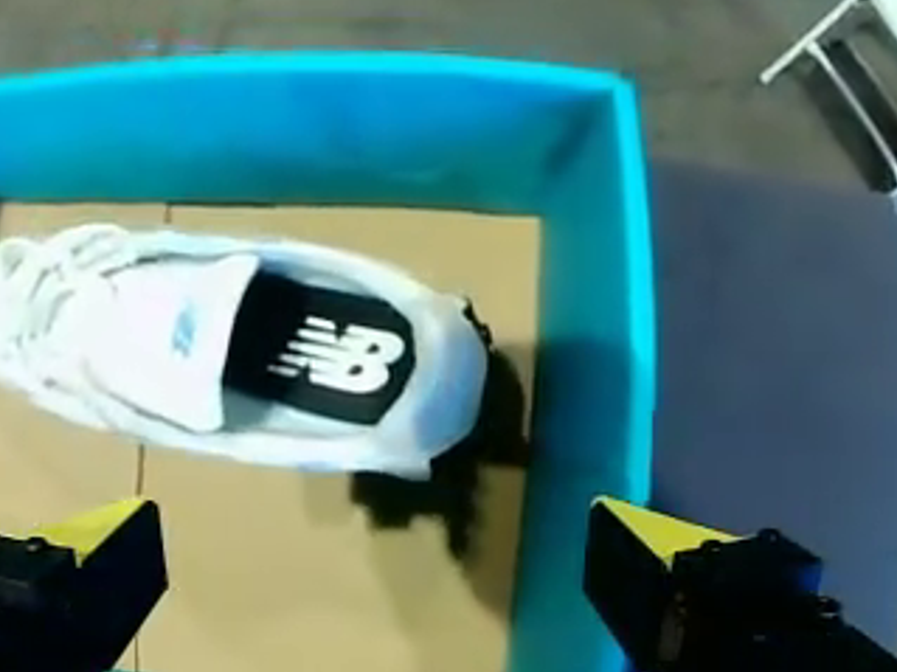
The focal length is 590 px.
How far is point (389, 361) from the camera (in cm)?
25.8
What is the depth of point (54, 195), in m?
0.323
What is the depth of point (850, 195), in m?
0.315
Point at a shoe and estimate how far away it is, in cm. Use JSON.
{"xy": [212, 350], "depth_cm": 19.7}
